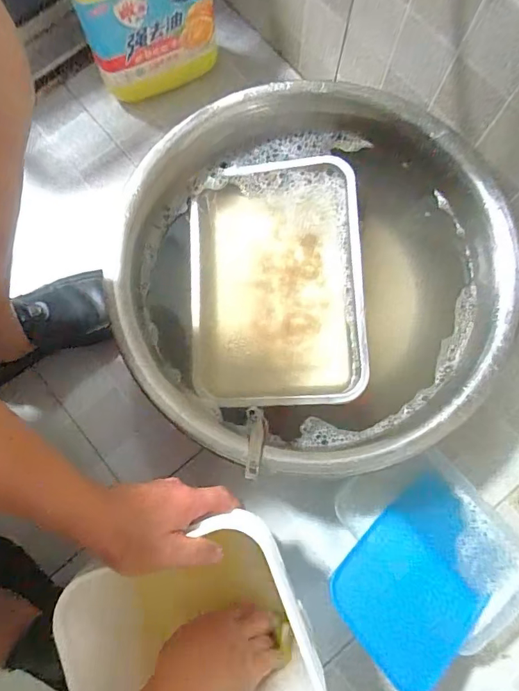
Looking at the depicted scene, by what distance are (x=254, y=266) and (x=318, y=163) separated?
155mm

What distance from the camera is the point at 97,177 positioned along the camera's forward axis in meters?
0.722

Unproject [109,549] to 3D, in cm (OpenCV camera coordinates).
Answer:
(-12.3, 16.7, 36.7)

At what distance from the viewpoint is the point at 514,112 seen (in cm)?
49.4

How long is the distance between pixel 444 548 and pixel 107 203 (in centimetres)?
70.3

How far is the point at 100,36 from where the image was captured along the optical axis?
61.9 centimetres

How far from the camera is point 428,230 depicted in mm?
602

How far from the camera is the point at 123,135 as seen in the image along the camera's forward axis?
0.727 meters

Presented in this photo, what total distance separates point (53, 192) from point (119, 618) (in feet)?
2.106

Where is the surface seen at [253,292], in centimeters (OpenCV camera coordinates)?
(-0.8, -6.7, 58.9)

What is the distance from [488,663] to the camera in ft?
1.866

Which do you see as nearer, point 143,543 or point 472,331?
point 143,543

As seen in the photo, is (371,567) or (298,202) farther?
(298,202)

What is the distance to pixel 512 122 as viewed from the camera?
502 millimetres

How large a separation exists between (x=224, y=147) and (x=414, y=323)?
34.7cm

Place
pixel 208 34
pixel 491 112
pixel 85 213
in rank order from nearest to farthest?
pixel 491 112, pixel 208 34, pixel 85 213

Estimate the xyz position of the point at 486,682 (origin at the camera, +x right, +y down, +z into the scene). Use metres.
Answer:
(0.276, 0.411, 0.561)

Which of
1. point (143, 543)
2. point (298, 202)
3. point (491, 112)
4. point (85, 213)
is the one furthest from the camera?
point (85, 213)

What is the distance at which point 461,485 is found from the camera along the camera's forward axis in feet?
1.876

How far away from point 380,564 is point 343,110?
21.95 inches

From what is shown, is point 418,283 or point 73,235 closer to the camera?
point 418,283

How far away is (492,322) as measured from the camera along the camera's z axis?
517 millimetres

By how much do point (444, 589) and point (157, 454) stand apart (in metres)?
0.397
